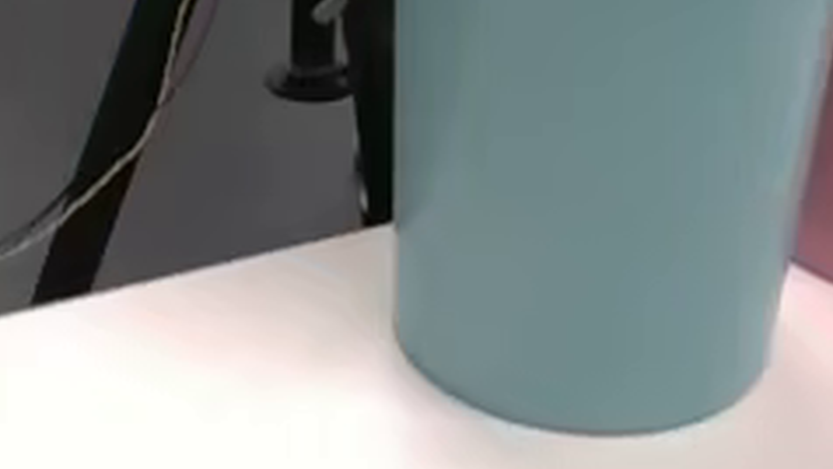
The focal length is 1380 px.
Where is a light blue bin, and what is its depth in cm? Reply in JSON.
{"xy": [621, 8], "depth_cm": 41.2}
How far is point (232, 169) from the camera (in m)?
2.483
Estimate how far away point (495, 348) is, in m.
0.489
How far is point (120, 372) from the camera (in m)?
0.528
